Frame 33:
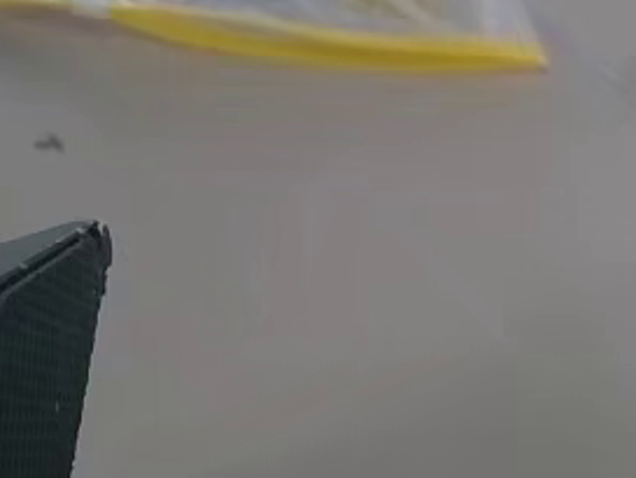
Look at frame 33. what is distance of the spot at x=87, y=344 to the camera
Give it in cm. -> The distance from the camera to the spot at x=87, y=344 comes out to 9.7 centimeters.
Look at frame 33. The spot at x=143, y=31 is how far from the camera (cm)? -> The estimated depth of the spot at x=143, y=31 from the camera is 30.4 centimeters.
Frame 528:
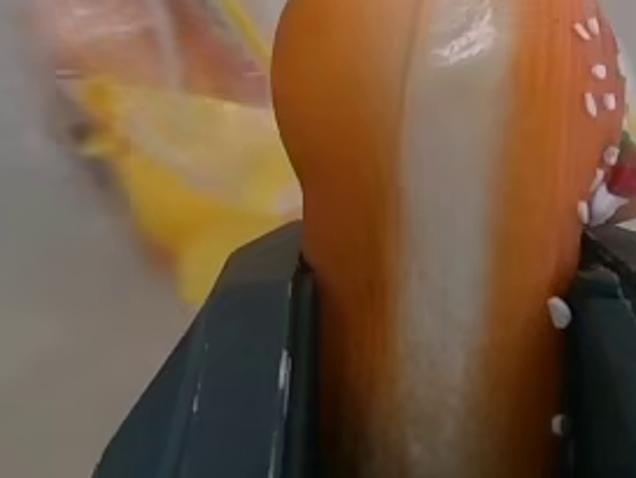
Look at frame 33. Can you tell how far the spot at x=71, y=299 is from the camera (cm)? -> The estimated depth of the spot at x=71, y=299 from the camera is 9.2 centimeters.
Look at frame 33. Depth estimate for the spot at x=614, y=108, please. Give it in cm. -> The scene depth at the spot at x=614, y=108 is 33.9 centimeters.
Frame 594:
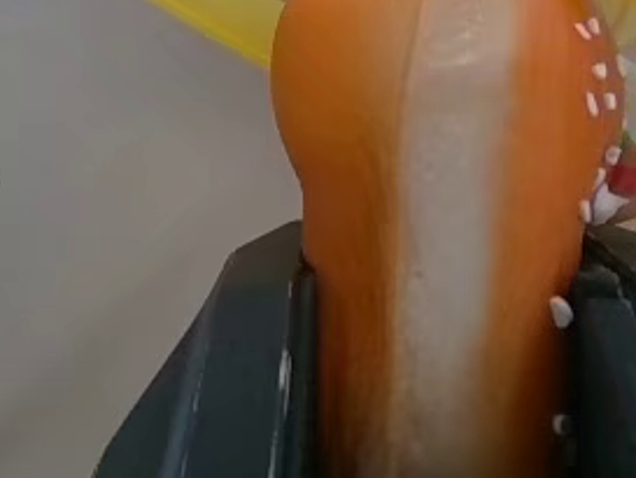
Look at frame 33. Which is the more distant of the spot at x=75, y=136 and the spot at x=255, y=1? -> Between the spot at x=75, y=136 and the spot at x=255, y=1, the greater distance from the camera belongs to the spot at x=255, y=1.
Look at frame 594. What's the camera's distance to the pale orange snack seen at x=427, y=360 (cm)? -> The pale orange snack seen at x=427, y=360 lies at roughly 6.9 centimeters from the camera.
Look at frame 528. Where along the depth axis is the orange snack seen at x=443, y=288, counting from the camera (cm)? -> The orange snack seen at x=443, y=288 sits 7.1 centimeters from the camera.
